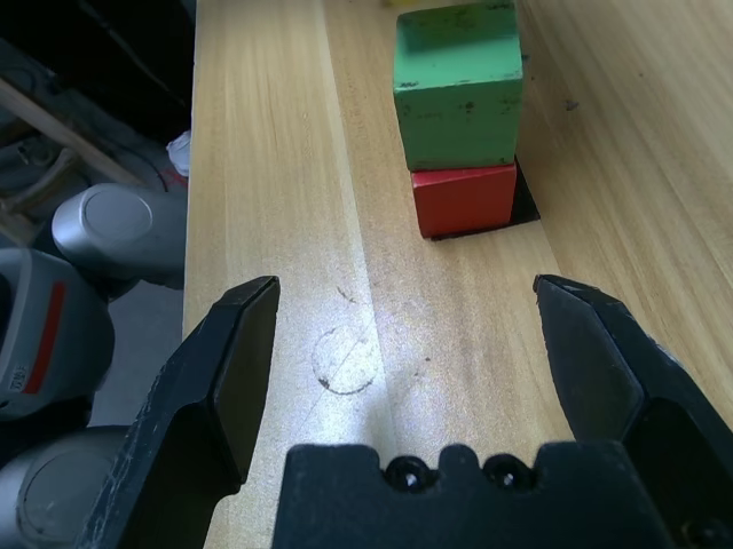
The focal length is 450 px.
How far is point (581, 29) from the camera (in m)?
0.248
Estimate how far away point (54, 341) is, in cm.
33.7
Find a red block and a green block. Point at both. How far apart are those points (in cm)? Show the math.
Red block: at (464, 198), depth ≈ 18.1 cm
Green block: at (458, 86), depth ≈ 13.8 cm
Gap across the image ≈ 3.0 cm
Depth gap = 18.1 - 13.8 = 4.3 cm
Total distance = sqrt(gap across the image^2 + depth gap^2) = sqrt(3.0^2 + 4.3^2) = 5.2 cm
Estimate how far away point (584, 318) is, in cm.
9.8
